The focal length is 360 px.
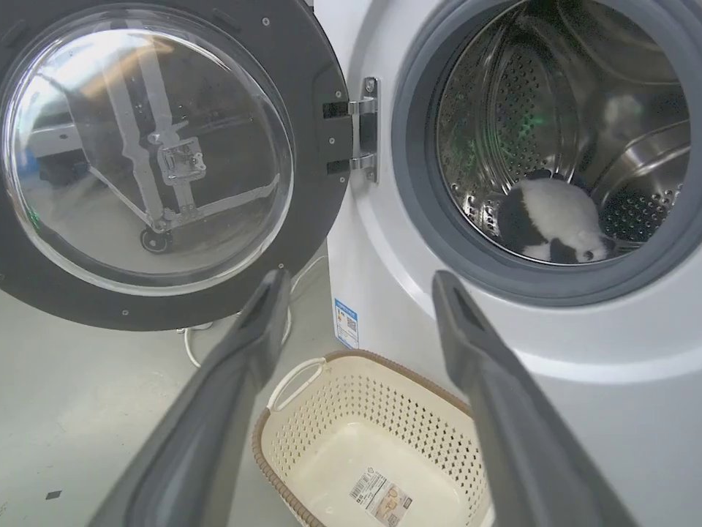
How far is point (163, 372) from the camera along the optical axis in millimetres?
775

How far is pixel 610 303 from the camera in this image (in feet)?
1.14

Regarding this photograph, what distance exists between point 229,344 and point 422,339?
508mm

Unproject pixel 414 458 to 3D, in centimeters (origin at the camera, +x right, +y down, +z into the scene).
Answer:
(10.3, 31.9, 58.2)

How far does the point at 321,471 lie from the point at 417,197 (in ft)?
1.50

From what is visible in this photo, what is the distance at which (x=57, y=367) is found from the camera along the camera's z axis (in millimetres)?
792

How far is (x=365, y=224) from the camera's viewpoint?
0.57 metres

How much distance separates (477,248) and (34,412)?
0.89 meters

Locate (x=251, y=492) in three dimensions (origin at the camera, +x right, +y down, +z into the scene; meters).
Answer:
(-0.157, 0.361, 0.558)

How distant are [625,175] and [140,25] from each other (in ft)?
2.36

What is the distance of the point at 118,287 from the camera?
1.211 feet

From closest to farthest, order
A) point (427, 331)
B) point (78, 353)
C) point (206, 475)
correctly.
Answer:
point (206, 475) → point (427, 331) → point (78, 353)

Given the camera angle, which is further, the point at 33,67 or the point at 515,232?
the point at 515,232

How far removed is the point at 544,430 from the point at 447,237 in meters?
0.44

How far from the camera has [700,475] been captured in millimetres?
316

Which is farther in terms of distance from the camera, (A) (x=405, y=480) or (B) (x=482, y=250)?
(A) (x=405, y=480)

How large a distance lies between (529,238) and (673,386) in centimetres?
30.8

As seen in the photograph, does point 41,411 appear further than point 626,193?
Yes

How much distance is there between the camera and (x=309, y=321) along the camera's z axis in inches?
35.16

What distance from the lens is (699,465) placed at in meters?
0.31

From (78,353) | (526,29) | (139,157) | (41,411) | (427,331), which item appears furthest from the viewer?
(78,353)

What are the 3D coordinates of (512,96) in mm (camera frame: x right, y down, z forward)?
(305, -314, 666)

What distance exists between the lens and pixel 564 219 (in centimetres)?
55.2
